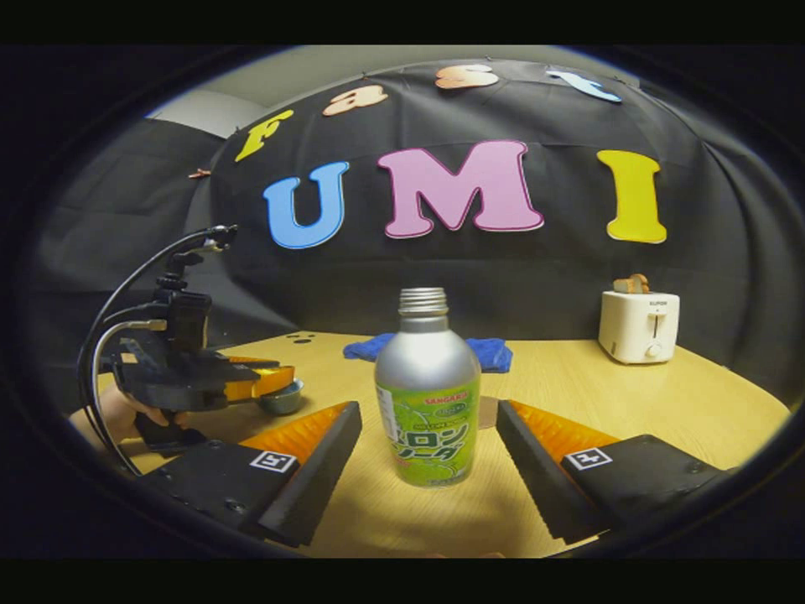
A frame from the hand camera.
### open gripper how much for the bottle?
Approximately 6.1 centimetres.

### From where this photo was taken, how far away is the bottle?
Estimated at 13.4 centimetres.

